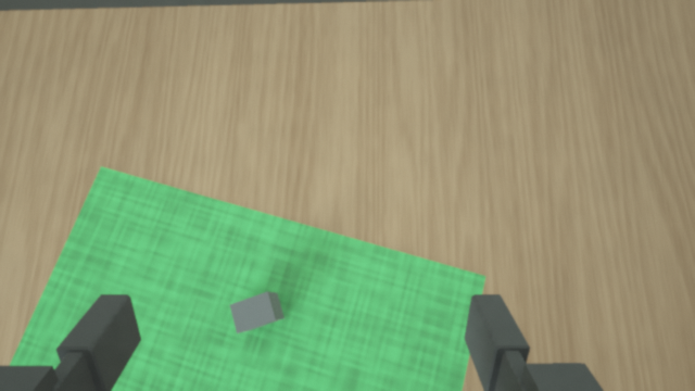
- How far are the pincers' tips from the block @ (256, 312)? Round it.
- 0.17 m
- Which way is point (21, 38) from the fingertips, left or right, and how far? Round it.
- 0.30 m left
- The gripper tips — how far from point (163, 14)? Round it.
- 0.38 m
